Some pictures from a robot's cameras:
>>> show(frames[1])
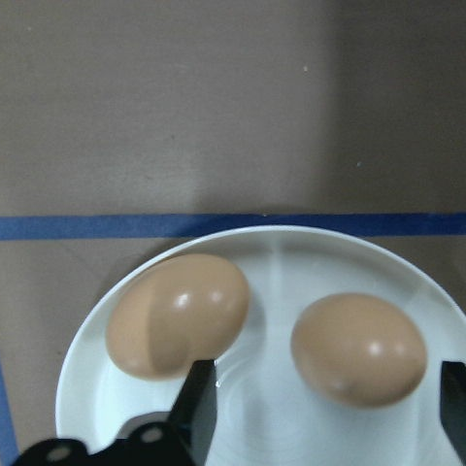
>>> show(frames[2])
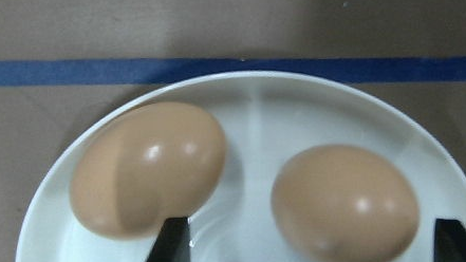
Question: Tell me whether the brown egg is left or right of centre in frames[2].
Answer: Right.

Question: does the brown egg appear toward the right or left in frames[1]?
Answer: Right.

